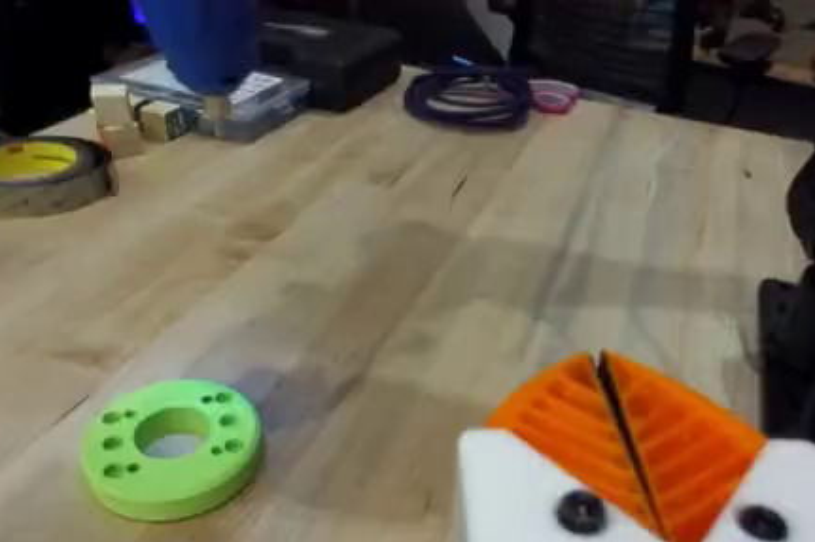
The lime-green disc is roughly 87 millimeters across.
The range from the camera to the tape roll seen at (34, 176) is 582 millimeters.
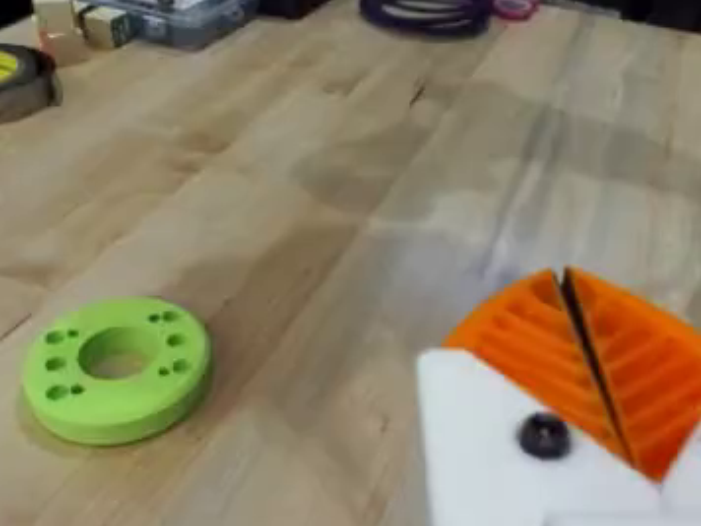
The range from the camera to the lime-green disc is 368 millimeters.
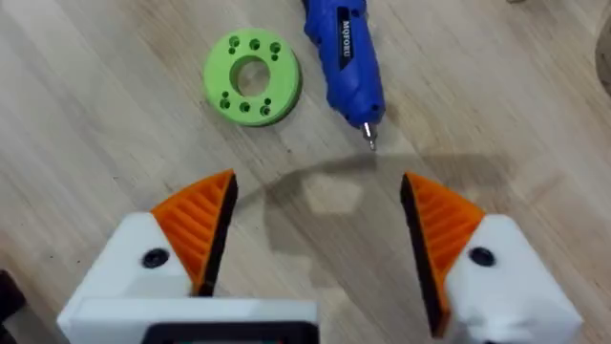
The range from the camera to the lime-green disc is 320 millimeters.
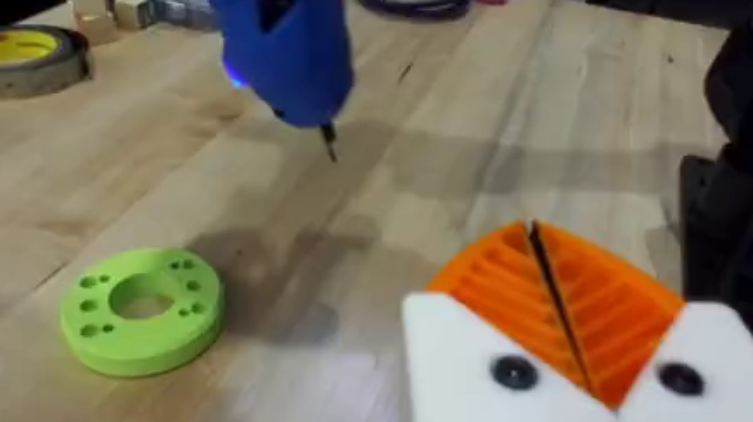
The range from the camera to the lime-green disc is 330 millimeters.
